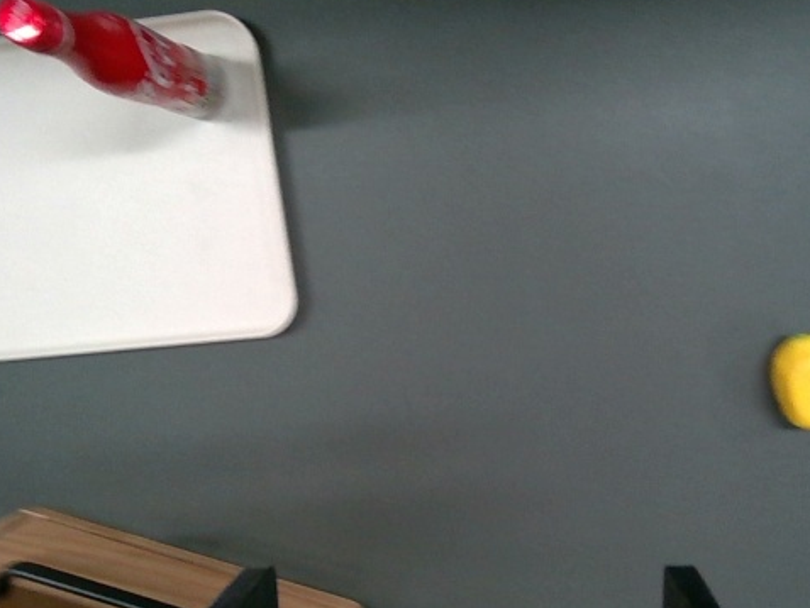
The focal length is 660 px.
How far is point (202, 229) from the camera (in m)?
0.559
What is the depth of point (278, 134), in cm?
54.3
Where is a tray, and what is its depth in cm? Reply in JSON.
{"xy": [105, 236], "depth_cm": 56.4}
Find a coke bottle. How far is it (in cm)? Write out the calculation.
Position in the image: (117, 53)
Edges: (93, 87), (123, 17)
Size in the image = √((123 − 93)² + (87 − 17)²) = 76 px
True size ≈ 4.9 cm
Depth = focal length × true size ÷ size in the image = 660 × 4.9 ÷ 76 = 42.6 cm
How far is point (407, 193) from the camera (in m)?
0.546
